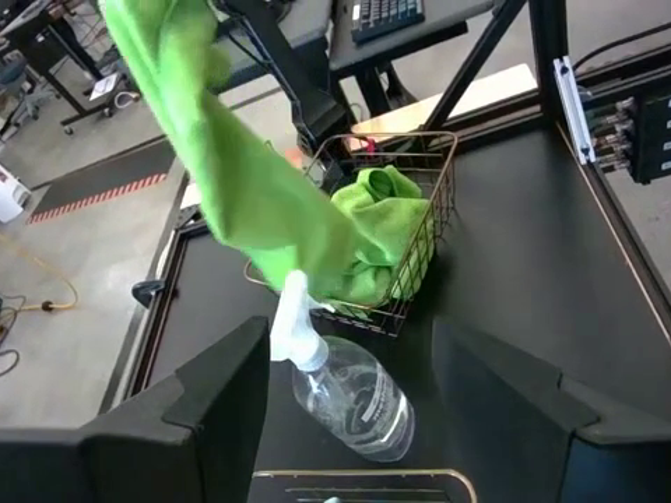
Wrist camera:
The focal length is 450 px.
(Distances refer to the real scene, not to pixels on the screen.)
How far is it from the point at <387, 380> over to the point at <422, 81>? Answer in a sentence.
The straight-line distance between the point at <387, 380> and the point at <422, 81> is 230.4cm.
Say the depth of the point at <425, 214>. Answer in a sentence.
Seen from the camera, the point at <425, 214> lies at a depth of 56.8cm.
Would you say the point at <387, 380> or the point at <344, 197> is farther from the camera? Answer in a sentence.
Of the point at <387, 380> and the point at <344, 197>, the one with the larger depth is the point at <344, 197>.
Work out how far the point at <425, 214> is from the point at <35, 270>. Answer in a sentence.
The point at <35, 270> lies at a distance from the point at <425, 214> of about 336.4cm.
If I'm looking through this camera, how far away is the point at <585, 273>? Answer in a sentence.
The scene depth at the point at <585, 273> is 55.7cm.
What depth does the camera see the point at <422, 81> at? Answer in a sentence.
Looking through the camera, the point at <422, 81> is about 247.1cm away.
Need depth of the point at <523, 210> from the camera. Answer in a sentence.
The estimated depth of the point at <523, 210> from the camera is 65.0cm.
How far is the point at <35, 270> from where the picture was taken? Answer in a sentence.
The point at <35, 270> is at a depth of 307.4cm.
